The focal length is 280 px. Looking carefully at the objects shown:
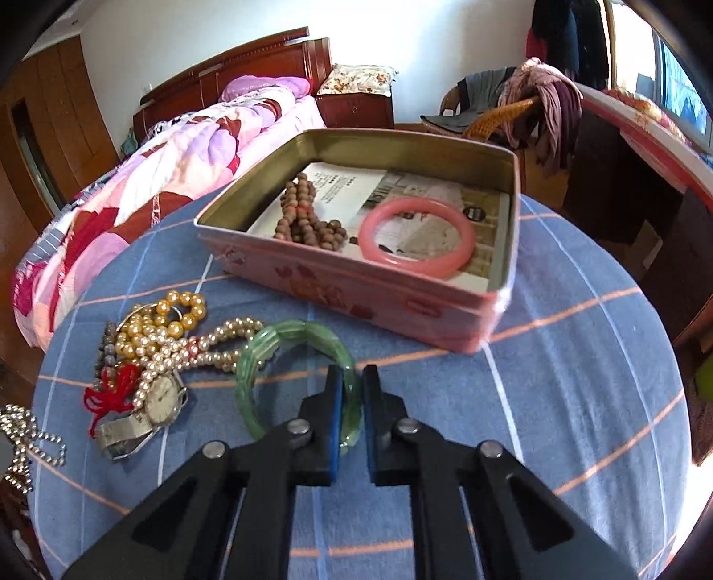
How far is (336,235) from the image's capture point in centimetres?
18.5

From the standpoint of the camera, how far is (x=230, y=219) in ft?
0.641

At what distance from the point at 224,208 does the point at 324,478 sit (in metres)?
0.194

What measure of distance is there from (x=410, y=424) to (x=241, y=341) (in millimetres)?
112

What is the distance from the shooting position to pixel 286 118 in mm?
1180

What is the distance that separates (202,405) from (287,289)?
87 mm

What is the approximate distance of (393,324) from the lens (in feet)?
0.447

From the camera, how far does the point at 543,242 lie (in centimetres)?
15.9

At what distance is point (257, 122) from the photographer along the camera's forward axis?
0.937 metres

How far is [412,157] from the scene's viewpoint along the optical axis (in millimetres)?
208

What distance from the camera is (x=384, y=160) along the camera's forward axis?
22.5 centimetres

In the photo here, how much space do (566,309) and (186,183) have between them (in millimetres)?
741

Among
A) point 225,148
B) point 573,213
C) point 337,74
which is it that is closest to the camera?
point 225,148

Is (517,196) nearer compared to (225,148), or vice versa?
(517,196)

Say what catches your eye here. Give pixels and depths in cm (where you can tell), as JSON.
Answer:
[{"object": "wristwatch", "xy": [161, 395], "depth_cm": 12.5}, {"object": "green bangle", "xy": [285, 333]}, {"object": "open pink tin", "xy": [357, 286], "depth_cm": 12.6}, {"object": "blue checked tablecloth", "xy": [579, 357], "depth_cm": 10.8}, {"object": "pink bangle", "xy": [417, 241]}, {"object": "red tassel", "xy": [109, 393]}]

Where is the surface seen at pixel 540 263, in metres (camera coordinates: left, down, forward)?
(-0.130, -0.028, 0.149)

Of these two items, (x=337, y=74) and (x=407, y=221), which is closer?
(x=407, y=221)

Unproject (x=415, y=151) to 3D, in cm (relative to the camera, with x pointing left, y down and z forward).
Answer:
(-5.7, -13.0, 20.1)
